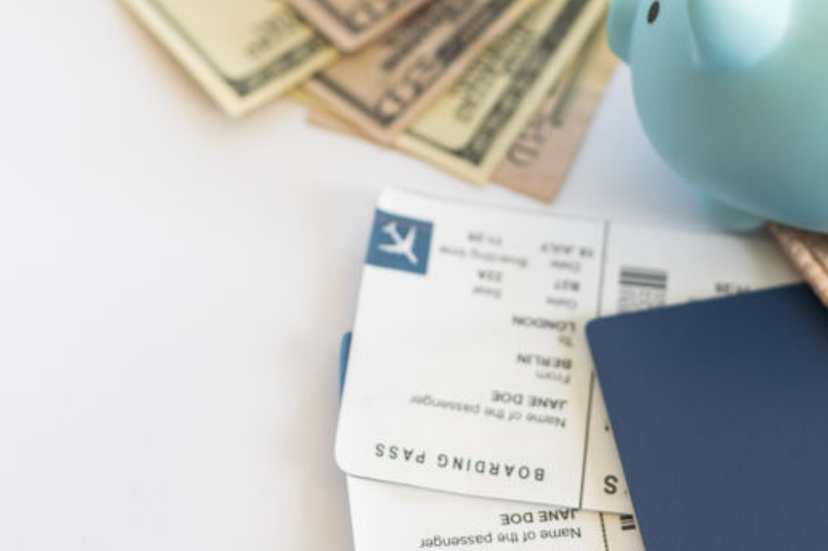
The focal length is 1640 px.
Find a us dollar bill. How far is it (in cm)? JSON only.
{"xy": [462, 20], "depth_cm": 49.1}
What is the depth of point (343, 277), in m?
0.447
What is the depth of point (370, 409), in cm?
41.6
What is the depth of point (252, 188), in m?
0.463
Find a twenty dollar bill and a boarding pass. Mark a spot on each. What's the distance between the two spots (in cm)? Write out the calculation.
Twenty dollar bill: pixel (521, 63), depth ≈ 48.1 cm
Boarding pass: pixel (508, 345), depth ≈ 42.7 cm
Offset in the image plane ≈ 7.6 cm
Depth offset = 48.1 - 42.7 = 5.4 cm
Total distance = sqrt(offset in the image plane^2 + depth offset^2) = sqrt(7.6^2 + 5.4^2) = 9.3 cm
